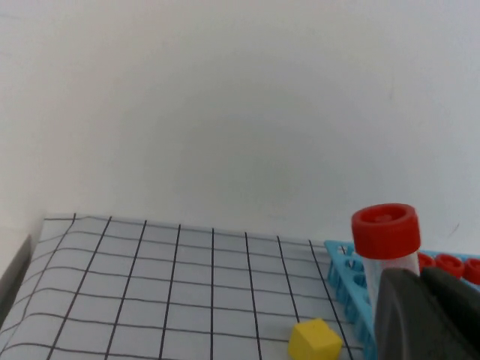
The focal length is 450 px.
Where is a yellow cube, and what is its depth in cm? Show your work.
Location: (314, 341)
Opposite edges: (289, 339), (342, 339)
Size in the image = 342 - 289 = 53 px
Real size: about 5.3 cm
Distance from the camera = focal length * real size / size in the image = 450 * 5.3 / 53 = 45.0 cm
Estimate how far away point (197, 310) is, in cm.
52.8
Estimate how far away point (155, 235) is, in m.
0.671
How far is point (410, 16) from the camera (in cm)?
57.4
